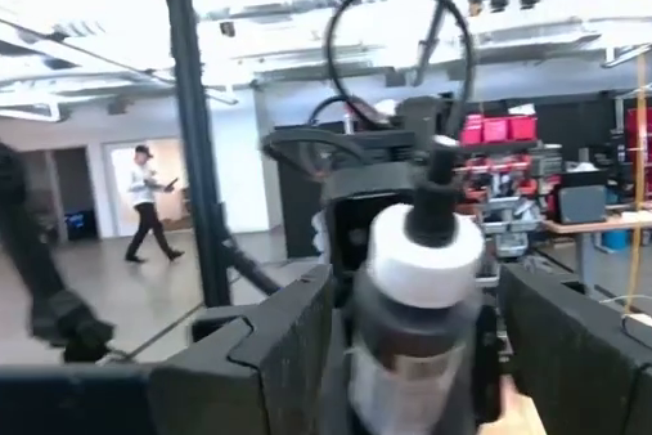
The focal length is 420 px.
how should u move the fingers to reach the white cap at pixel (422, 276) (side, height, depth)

right: 0.1cm, up: 0.5cm and back: 0.6cm

